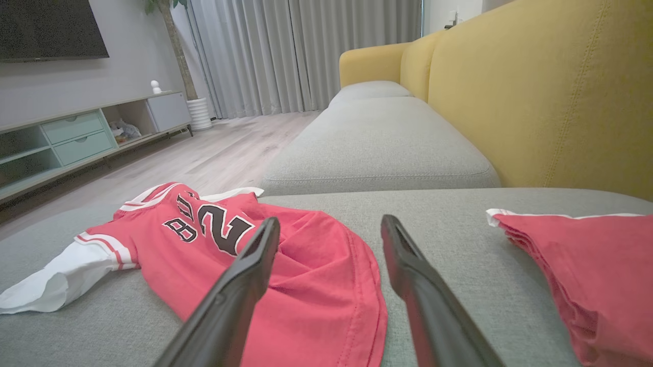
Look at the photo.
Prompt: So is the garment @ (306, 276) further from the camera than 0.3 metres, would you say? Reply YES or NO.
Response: NO

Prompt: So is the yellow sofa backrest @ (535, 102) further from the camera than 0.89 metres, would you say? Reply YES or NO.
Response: NO

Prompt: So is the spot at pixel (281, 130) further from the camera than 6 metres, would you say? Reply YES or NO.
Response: NO

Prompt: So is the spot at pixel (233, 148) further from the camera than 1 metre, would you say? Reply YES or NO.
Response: YES

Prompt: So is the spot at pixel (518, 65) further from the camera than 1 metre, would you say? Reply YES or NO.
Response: NO

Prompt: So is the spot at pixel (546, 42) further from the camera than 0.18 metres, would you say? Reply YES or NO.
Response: YES

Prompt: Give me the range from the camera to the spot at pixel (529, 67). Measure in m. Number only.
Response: 0.481

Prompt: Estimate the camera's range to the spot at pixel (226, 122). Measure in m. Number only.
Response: 3.399

